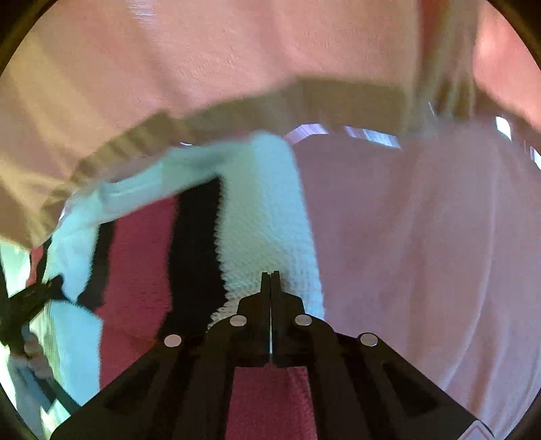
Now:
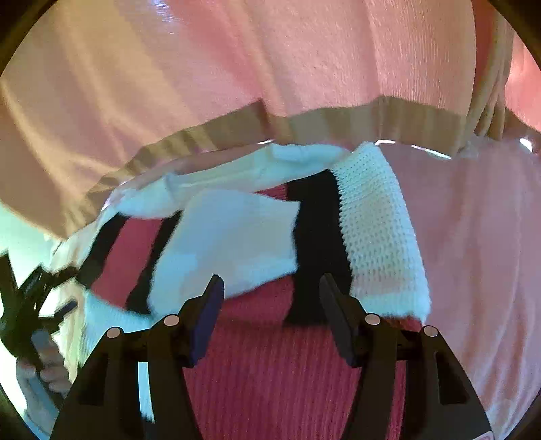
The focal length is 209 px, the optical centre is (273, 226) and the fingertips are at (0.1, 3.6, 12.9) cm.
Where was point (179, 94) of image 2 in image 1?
[97, 109]
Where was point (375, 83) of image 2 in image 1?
[283, 62]
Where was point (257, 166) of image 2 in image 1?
[163, 173]
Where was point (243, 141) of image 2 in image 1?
[163, 146]
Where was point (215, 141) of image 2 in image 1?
[139, 149]
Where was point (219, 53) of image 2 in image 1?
[122, 63]
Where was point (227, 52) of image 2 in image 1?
[129, 61]
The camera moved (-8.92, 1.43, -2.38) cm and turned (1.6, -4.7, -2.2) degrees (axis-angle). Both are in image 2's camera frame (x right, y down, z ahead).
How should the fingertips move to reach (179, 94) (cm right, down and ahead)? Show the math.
In image 1: (97, 109)
Lens distortion: too large to triangulate
Estimated depth ≈ 21.5 cm
Right of the camera ≈ -12.4 cm
Down from the camera ≈ -17.3 cm
From the fingertips = (right, down, depth) − fingertips = (-12.4, -17.3, 21.5) − (0.1, 3.6, 12.9) = (-12.5, -20.9, 8.6) cm
Would the fingertips close on that exact spot? no
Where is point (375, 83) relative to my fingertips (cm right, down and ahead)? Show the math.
In image 1: (283, 62)
Lens distortion: too large to triangulate
Estimated depth ≈ 17.1 cm
Right of the camera ≈ 11.2 cm
Down from the camera ≈ -15.7 cm
From the fingertips = (right, down, depth) − fingertips = (11.2, -15.7, 17.1) − (0.1, 3.6, 12.9) = (11.1, -19.3, 4.2) cm
Would the fingertips close on that exact spot? no
